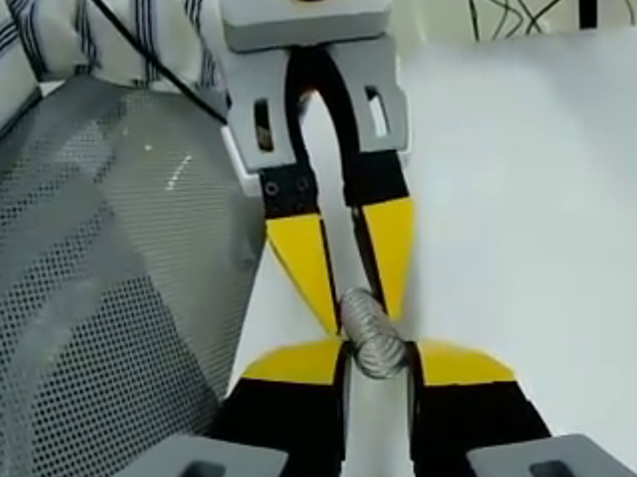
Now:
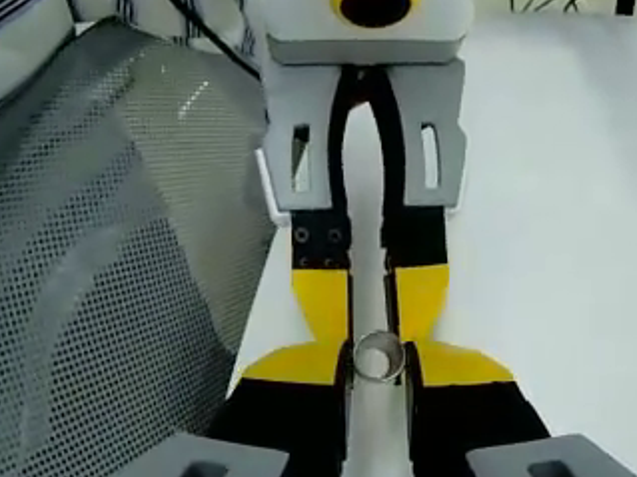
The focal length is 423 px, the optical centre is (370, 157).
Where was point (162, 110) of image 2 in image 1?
[133, 165]
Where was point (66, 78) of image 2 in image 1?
[37, 135]
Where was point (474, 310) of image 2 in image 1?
[465, 324]
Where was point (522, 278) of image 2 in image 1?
[509, 293]
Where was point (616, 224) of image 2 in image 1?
[601, 226]
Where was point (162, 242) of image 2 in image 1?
[143, 294]
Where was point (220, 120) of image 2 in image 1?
[188, 167]
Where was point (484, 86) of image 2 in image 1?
[450, 108]
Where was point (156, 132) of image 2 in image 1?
[128, 187]
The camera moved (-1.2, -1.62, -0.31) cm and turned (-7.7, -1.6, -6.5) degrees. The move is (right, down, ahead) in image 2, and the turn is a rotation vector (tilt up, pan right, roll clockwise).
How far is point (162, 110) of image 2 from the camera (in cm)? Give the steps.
In image 1: (133, 165)
Lens distortion: too large to triangulate
Depth by eye ≈ 28.1 cm
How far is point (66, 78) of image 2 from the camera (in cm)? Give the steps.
In image 1: (37, 135)
Lens distortion: too large to triangulate
Depth by eye ≈ 21.3 cm
